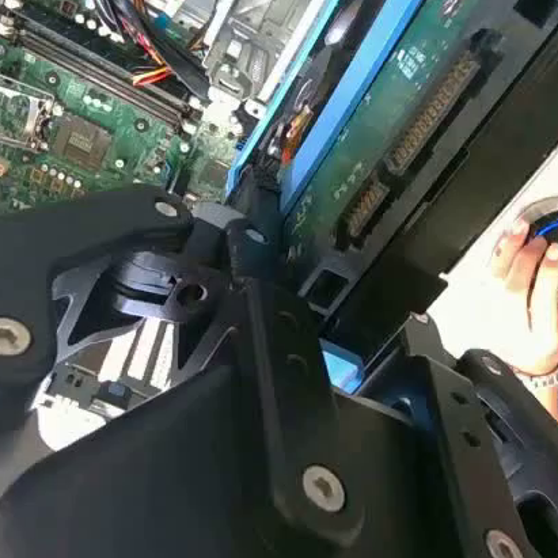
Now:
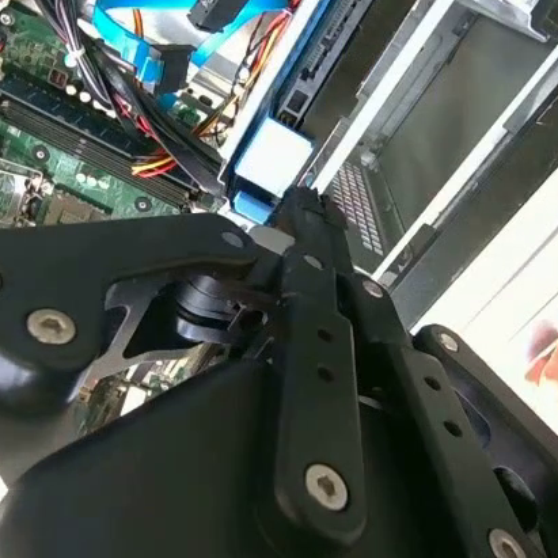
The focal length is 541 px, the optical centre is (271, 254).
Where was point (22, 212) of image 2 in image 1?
[36, 133]
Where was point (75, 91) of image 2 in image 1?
[83, 20]
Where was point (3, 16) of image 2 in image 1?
out of view
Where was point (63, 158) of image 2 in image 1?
[71, 82]
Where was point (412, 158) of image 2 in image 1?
hidden
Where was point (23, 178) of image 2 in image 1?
[37, 100]
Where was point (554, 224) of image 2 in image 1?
hidden
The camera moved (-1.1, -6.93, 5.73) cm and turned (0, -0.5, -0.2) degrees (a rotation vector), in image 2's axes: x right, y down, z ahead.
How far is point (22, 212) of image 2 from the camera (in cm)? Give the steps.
Same point in image 1: (36, 133)
Lens distortion: small
With the camera's turn undone = (36, 133) rotated by (0, 0.5, 0.2) degrees = (42, 133)
Parallax in y = 133 − 212 = -79 px
Pixels from centre = 133 − 254 = -121 px
Depth = (focal length × move down − pixels from centre × move ahead) / parallax = (541 × (-6.93) − (-121) × 5.73) / (-79) = (-3749.13 − (-693.33)) / (-79) = -3055.8 / (-79) = 38.7 cm
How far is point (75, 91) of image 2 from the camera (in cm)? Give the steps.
Same point in image 1: (83, 20)
Lens distortion: small
With the camera's turn undone = (83, 20) rotated by (0, 0.5, 0.2) degrees = (89, 20)
Parallax in y = 20 − 91 = -71 px
Pixels from centre = 20 − 254 = -234 px
Depth = (focal length × move down − pixels from centre × move ahead) / parallax = (541 × (-6.93) − (-234) × 5.73) / (-71) = (-3749.13 − (-1340.82)) / (-71) = -2408.31 / (-71) = 33.9 cm
